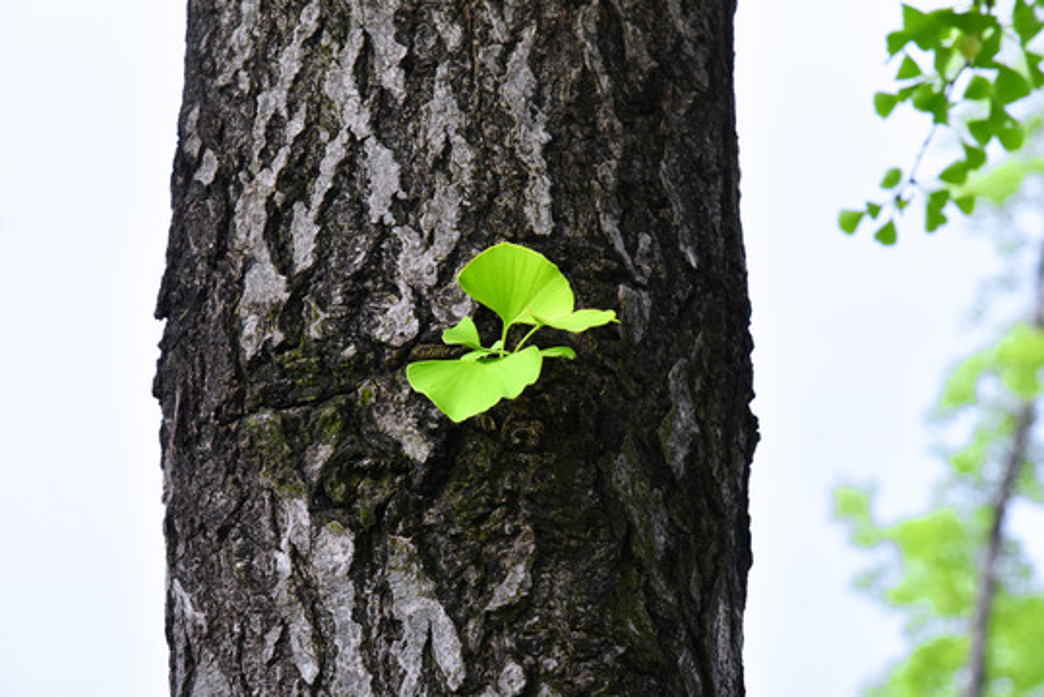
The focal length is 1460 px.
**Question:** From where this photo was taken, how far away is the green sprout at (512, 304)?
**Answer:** The camera is 66.2 centimetres from the green sprout at (512, 304).

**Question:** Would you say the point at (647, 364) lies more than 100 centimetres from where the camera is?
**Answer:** no

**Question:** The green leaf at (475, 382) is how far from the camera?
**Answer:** That's 63.5 centimetres.

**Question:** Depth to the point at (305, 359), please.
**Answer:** I'd say 69.8 centimetres.

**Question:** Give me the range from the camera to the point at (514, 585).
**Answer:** Roughly 66.7 centimetres.

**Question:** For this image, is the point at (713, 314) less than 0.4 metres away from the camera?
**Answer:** no

